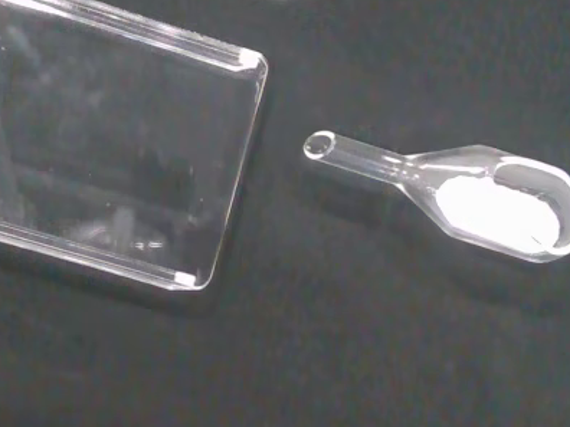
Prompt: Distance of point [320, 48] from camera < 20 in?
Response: Yes

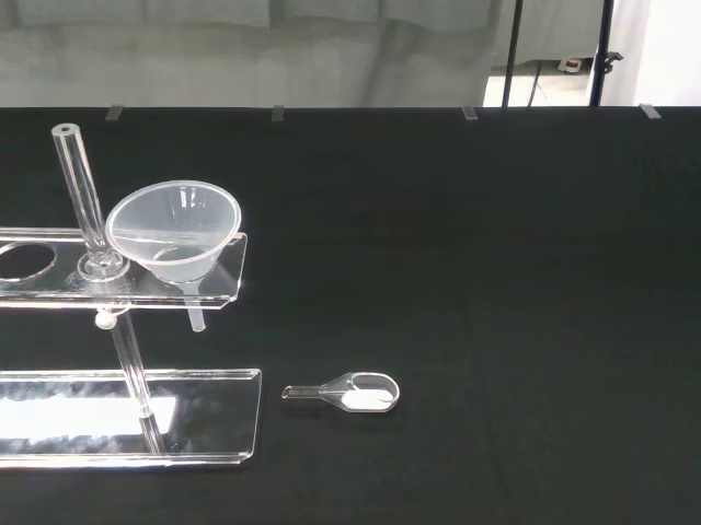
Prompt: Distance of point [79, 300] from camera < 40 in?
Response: Yes

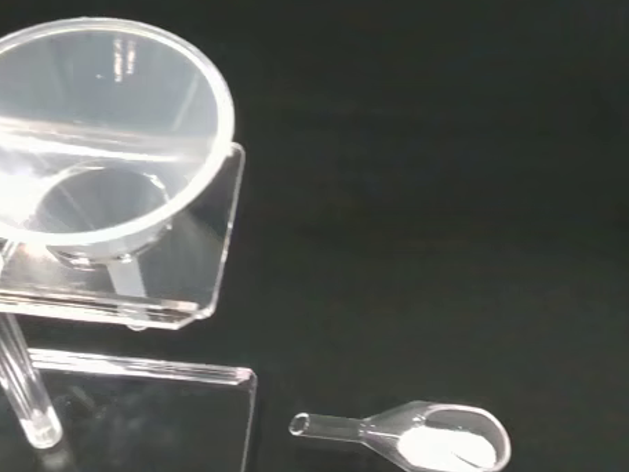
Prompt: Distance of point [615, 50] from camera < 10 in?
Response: No

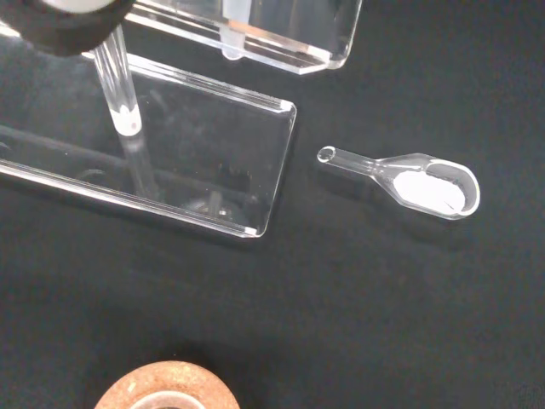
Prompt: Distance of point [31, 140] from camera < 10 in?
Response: No

